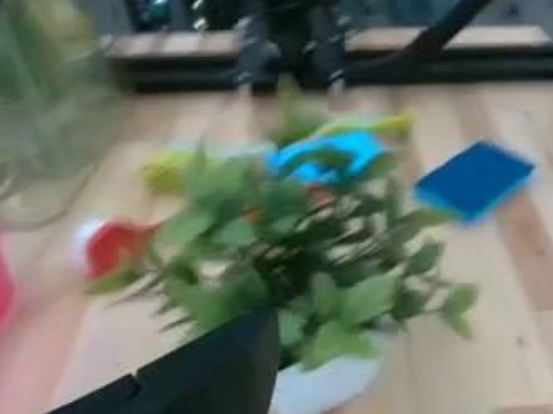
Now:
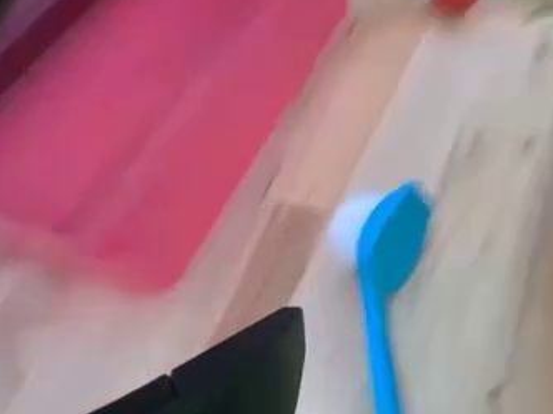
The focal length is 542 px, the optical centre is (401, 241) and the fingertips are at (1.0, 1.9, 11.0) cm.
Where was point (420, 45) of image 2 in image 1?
[83, 319]
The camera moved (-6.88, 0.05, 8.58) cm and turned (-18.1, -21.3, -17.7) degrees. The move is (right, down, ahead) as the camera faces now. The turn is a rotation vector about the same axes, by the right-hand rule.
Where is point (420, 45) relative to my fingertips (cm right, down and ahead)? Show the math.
Match in image 1: (83, 319)
Lens distortion: small
Corrected for the turn = (83, 319) rotated by (18.1, 21.3, 17.7) degrees = (326, 87)
Disparity in x = 326 − 420 = -94 px
Pixels from centre = 326 − 401 = -75 px
Depth = (focal length × move right − pixels from centre × move ahead) ÷ disparity = (542 × (-6.88) − (-75) × 8.58) ÷ (-94) = (-3728.96 − (-643.5)) ÷ (-94) = -3085.46 ÷ (-94) = 32.8 cm
Right of the camera = (x − centre x) × depth ÷ focal length = (420 − 401) × 32.8 ÷ 542 = 1.1 cm
Down from the camera = (y − centre y) × depth ÷ focal length = (45 − 241) × 32.8 ÷ 542 = -11.9 cm
Offset = (right, down, depth) − fingertips = (1.1, -11.9, 32.8) − (1.0, 1.9, 11.0) = (0.1, -13.8, 21.8) cm
Between the fingers? no
